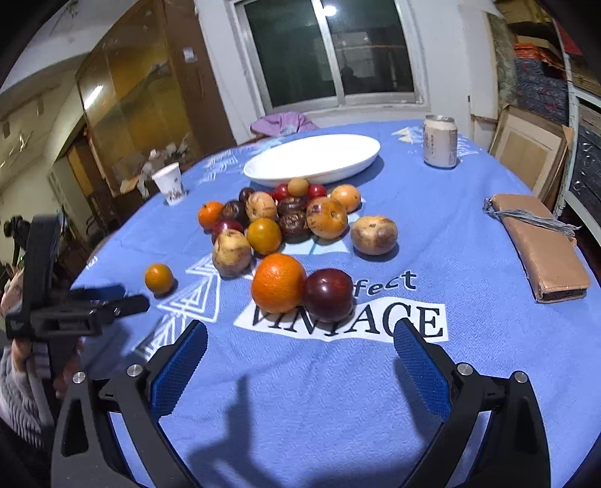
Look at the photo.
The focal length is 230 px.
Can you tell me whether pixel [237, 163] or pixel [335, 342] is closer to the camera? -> pixel [335, 342]
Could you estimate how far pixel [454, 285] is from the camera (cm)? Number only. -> 16.2
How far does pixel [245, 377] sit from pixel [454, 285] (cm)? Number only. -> 17.9
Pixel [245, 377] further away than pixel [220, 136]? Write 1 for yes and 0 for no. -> 0
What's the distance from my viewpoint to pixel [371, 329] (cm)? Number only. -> 14.9
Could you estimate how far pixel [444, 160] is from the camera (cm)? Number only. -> 31.7
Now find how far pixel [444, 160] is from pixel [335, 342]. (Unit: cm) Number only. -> 35.6
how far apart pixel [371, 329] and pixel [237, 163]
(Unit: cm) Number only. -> 58.4
